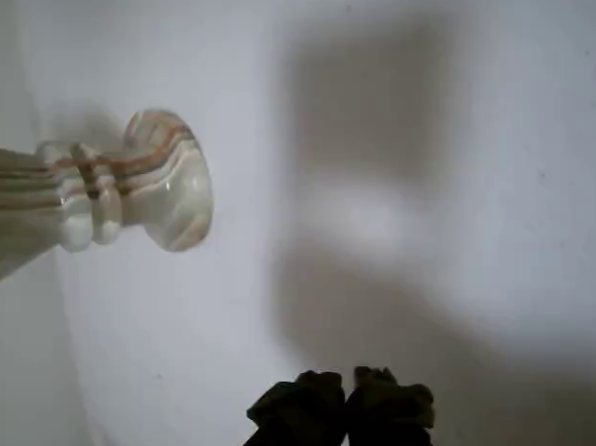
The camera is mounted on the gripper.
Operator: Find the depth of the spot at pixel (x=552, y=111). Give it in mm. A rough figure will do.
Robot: 68 mm.
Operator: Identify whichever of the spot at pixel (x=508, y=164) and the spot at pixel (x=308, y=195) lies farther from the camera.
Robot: The spot at pixel (x=308, y=195).
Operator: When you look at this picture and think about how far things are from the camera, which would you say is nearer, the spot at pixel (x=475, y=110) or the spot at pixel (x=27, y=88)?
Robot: The spot at pixel (x=475, y=110).
